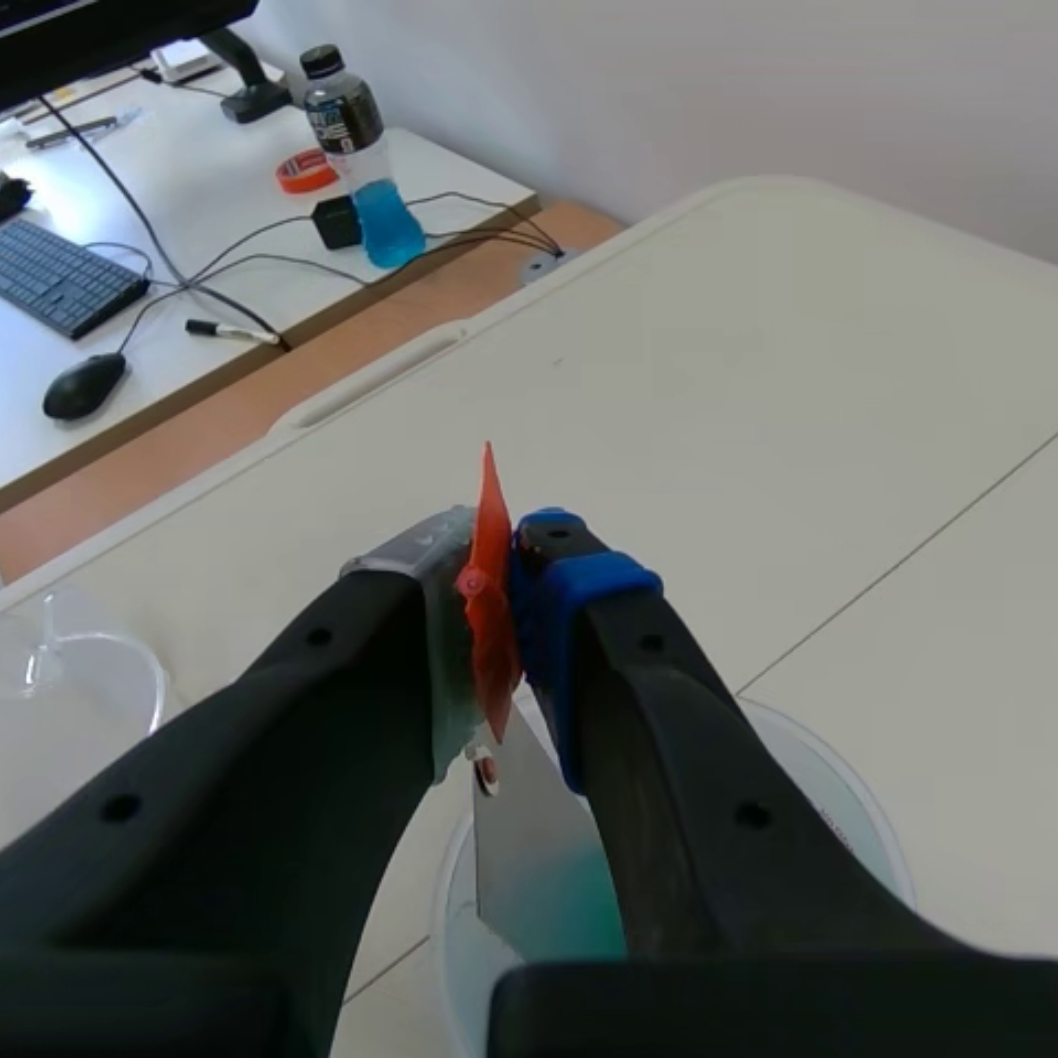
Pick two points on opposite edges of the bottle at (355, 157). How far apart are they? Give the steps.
Physical size ≈ 5.8 cm
Edges: (333, 166), (384, 146)
Size in the image = √((384 − 333)² + (166 − 146)²) = 55 px
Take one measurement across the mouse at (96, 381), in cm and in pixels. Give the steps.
Physical size ≈ 9.0 cm
Edges: (43, 409), (126, 367)
Size in the image = √((126 − 43)² + (409 − 367)²) = 93 px
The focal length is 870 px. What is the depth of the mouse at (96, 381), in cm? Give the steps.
Depth = focal length × physical size / size in the image = 870 × 9.0 / 93 = 84.2 cm
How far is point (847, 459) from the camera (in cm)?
36.0
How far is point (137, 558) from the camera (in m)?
0.395
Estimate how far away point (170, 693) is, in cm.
34.2
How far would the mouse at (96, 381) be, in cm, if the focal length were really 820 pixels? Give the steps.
Depth = focal length × physical size / size in the image = 820 × 9.0 / 93 = 79.4 cm
